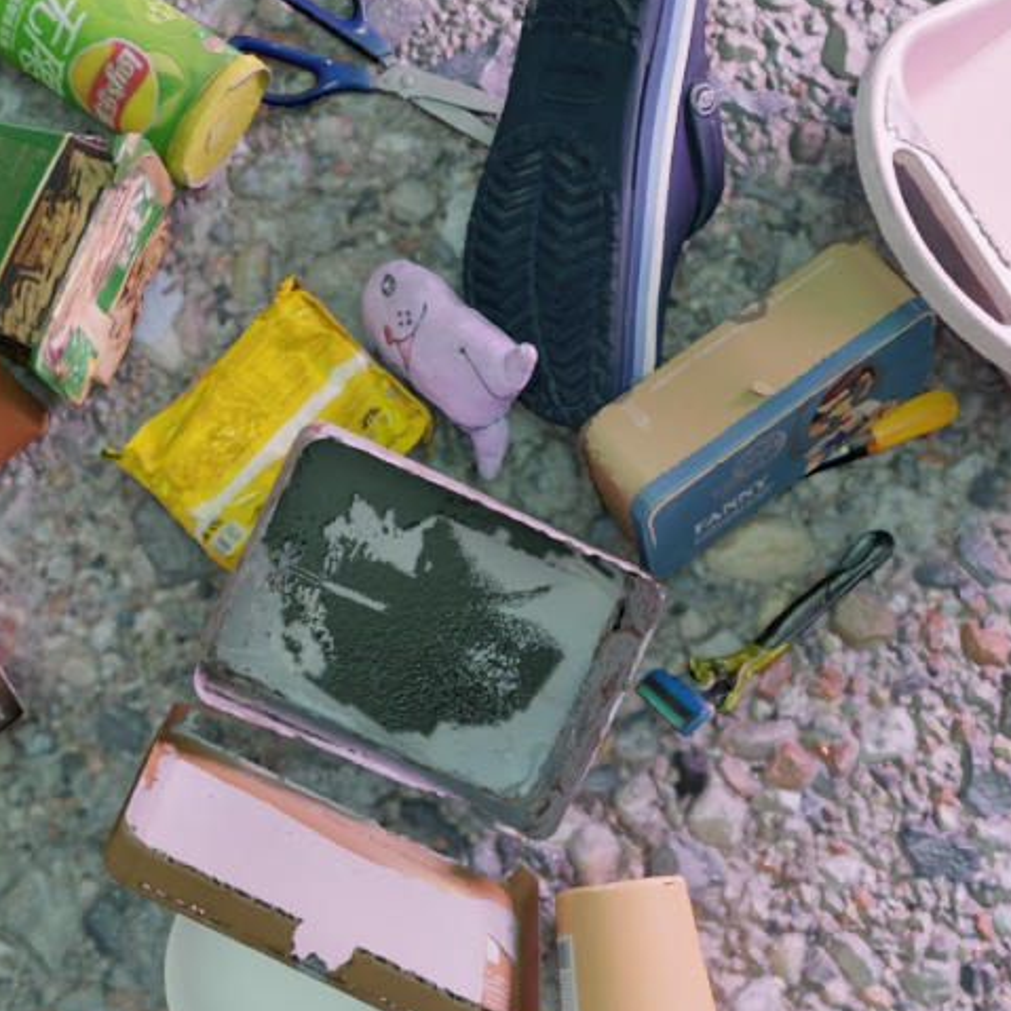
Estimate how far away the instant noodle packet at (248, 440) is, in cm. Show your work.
Edges: (178, 525), (364, 349)
True size ≈ 12.1 cm
Apparent size = sqrt((364 - 178)^2 + (525 - 349)^2) = 256 px
Focal length ≈ 1940 px
Distance = focal length * true size / apparent size = 1940 * 12.1 / 256 = 91.7 cm
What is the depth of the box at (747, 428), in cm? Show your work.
Edges: (611, 516), (929, 306)
True size ≈ 17.6 cm
Apparent size = sqrt((929 - 611)^2 + (516 - 306)^2) = 381 px
Distance = focal length * true size / apparent size = 1940 * 17.6 / 381 = 89.6 cm
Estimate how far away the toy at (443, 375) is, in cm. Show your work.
Edges: (364, 285), (506, 452)
True size ≈ 10.3 cm
Apparent size = sqrt((506 - 364)^2 + (452 - 285)^2) = 219 px
Distance = focal length * true size / apparent size = 1940 * 10.3 / 219 = 91.2 cm
